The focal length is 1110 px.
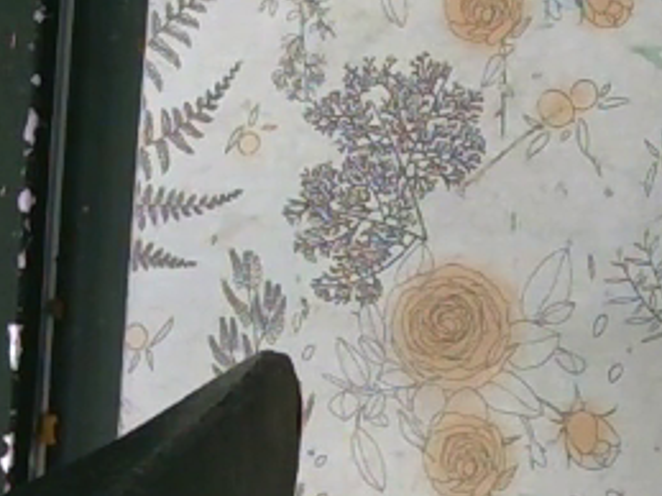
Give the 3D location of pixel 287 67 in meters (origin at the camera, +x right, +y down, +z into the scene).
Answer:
(-0.013, -0.060, 0.377)

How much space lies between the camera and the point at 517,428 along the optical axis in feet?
1.13

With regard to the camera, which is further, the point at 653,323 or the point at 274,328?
the point at 274,328

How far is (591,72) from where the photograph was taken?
35.0 cm

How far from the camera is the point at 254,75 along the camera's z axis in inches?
14.93

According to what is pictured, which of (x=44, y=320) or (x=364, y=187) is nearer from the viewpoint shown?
(x=364, y=187)

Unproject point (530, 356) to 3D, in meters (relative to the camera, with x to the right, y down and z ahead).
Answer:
(0.063, 0.034, 0.345)

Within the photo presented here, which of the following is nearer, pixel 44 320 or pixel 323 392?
pixel 323 392

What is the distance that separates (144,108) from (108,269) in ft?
0.18

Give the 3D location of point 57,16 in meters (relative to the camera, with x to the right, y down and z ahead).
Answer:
(-0.091, -0.080, 0.402)

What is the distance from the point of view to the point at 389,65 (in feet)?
1.21

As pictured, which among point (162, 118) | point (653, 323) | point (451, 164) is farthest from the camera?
point (162, 118)

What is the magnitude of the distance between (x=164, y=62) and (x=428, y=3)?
3.59 inches

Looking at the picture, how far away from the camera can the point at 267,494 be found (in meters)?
0.14

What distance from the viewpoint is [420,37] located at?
14.40 inches

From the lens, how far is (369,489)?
0.35m

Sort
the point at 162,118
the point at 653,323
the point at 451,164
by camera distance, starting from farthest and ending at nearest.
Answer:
the point at 162,118, the point at 451,164, the point at 653,323

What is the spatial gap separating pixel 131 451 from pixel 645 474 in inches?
10.08

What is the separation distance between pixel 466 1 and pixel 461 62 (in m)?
0.02

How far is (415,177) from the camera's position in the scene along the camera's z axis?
14.22 inches

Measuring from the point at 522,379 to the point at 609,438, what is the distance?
0.03 m

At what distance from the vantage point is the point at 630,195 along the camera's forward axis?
342 millimetres

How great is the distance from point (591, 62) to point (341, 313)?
0.376 ft
